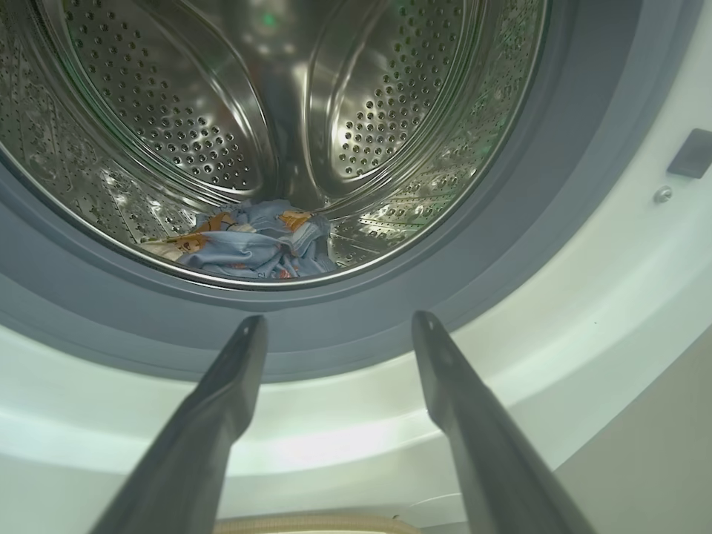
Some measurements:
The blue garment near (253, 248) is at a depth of 31.9 centimeters.
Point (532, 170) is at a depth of 18.6 centimeters.
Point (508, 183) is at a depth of 20.2 centimeters.
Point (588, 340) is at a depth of 21.6 centimeters.
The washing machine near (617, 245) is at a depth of 18.6 centimeters.
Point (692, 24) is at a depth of 12.4 centimeters.
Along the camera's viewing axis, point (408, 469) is 25.8 centimeters out.
